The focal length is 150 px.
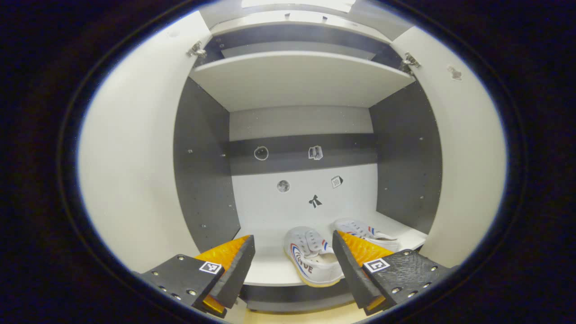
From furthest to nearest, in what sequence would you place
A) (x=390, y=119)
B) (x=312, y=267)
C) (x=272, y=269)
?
(x=390, y=119) > (x=272, y=269) > (x=312, y=267)

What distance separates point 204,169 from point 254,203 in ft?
0.81

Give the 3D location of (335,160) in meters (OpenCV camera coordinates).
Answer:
(0.166, -0.014, 0.480)

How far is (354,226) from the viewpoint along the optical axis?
0.35 metres

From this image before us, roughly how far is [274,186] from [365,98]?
0.46 m

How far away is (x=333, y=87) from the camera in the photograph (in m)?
0.33

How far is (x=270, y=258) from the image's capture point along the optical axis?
291mm

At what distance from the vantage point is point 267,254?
12.29 inches

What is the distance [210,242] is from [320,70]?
0.48m

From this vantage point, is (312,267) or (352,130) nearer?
(312,267)

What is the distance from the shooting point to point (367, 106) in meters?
0.46

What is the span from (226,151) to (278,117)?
21.4cm

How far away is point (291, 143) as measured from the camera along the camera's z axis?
1.536ft

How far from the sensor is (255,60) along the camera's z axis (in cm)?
19.8

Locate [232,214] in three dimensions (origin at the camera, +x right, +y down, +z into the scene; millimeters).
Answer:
(-176, 184, 413)

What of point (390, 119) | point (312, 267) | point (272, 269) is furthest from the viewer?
point (390, 119)

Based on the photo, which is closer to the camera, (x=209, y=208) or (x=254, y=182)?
(x=209, y=208)

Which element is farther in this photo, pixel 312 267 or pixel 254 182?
pixel 254 182

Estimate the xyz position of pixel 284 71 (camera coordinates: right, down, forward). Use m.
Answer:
(-0.008, -0.226, 0.247)

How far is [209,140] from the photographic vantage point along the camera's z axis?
0.31m

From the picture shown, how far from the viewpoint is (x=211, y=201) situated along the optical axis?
0.944ft

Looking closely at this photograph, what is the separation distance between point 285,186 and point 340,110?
37.2 centimetres

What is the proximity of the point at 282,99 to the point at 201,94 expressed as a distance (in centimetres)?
23.9
